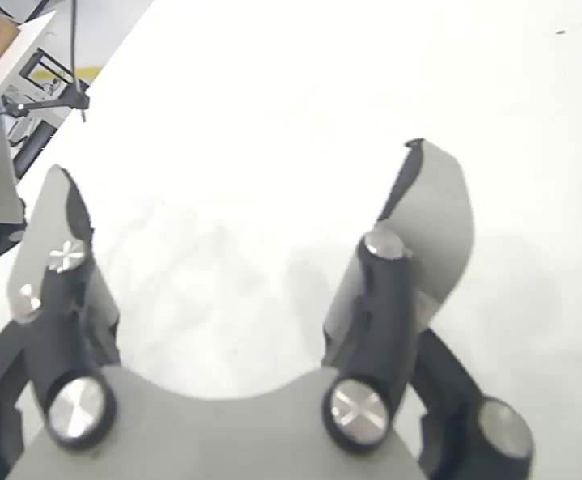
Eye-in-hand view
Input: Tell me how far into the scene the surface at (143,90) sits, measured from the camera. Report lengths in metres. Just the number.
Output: 0.403
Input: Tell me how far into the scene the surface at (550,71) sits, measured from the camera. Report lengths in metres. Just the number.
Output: 0.185
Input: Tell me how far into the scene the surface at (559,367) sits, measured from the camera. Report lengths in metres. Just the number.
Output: 0.156
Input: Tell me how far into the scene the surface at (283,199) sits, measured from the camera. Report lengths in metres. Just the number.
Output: 0.248
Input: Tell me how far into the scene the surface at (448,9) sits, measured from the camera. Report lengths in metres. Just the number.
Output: 0.227
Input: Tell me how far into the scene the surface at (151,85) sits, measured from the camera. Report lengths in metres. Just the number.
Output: 0.397
